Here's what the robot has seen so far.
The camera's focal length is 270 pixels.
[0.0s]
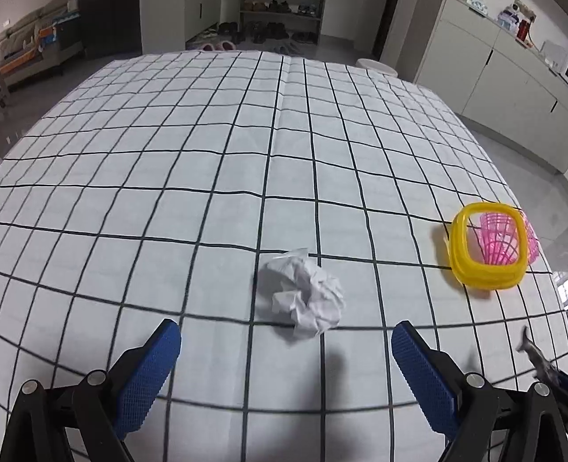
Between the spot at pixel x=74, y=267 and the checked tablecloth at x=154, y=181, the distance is 9.1 centimetres.
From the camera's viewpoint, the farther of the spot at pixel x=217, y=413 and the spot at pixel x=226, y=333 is the spot at pixel x=226, y=333.
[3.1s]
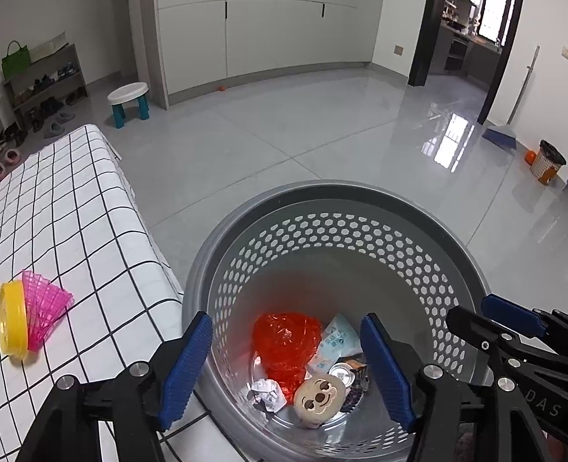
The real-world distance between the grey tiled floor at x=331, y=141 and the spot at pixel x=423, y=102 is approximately 127.8 centimetres.
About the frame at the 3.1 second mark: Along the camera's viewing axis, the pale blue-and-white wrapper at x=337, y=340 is 37.3 centimetres out.
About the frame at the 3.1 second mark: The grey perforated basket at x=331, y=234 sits 31.3 centimetres from the camera.
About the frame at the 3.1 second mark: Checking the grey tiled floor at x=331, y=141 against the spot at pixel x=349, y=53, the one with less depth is the grey tiled floor at x=331, y=141.
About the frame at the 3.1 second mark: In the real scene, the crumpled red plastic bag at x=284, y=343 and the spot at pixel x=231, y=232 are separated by 17.6 centimetres, point to point.
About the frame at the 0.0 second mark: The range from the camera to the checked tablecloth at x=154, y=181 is 19.4 centimetres.
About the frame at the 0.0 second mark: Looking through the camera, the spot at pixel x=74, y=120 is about 25.3 centimetres away.
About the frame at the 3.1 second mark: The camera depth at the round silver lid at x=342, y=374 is 35.4 centimetres.
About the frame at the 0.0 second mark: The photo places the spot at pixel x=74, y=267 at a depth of 14.1 centimetres.
